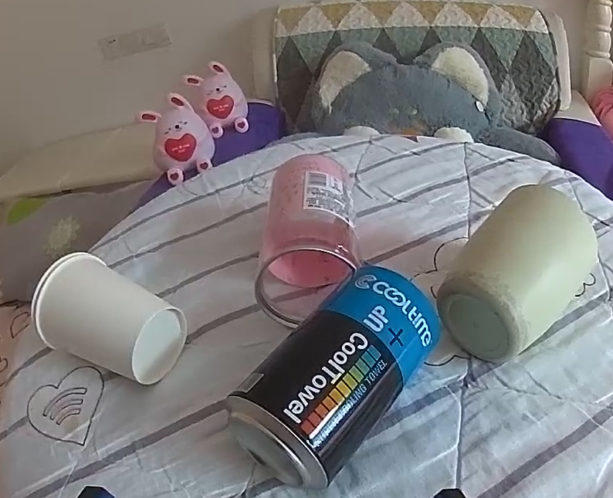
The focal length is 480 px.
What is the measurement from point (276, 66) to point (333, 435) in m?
1.086

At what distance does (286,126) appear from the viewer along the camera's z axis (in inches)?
45.55

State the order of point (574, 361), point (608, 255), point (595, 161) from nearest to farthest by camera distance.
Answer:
point (574, 361), point (608, 255), point (595, 161)

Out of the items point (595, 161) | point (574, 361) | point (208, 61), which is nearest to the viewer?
point (574, 361)

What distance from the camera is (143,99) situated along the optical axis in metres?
1.531

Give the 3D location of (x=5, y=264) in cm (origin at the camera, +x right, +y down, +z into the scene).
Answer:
(-83.2, -0.2, 115.1)

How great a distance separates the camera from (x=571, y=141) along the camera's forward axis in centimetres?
84.1

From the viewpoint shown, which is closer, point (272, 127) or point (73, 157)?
point (272, 127)

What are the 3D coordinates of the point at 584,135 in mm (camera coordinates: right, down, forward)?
(571, -272, 861)

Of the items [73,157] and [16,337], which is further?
[73,157]

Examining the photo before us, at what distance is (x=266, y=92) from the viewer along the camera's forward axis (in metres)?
1.165

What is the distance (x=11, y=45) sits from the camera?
146.6 centimetres

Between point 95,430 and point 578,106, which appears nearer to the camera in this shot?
point 95,430

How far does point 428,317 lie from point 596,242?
13.8cm

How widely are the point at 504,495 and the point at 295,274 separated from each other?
207 millimetres

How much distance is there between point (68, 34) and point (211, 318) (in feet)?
5.106

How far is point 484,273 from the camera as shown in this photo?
0.823ft

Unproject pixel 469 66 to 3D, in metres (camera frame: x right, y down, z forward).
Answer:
(0.346, -0.410, 0.941)

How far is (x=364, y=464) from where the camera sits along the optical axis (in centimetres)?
22.8

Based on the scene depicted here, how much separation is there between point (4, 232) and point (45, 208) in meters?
0.159

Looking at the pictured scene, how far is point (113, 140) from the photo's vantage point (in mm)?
1518

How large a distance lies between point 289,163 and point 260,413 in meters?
0.231

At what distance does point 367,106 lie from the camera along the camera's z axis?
983mm
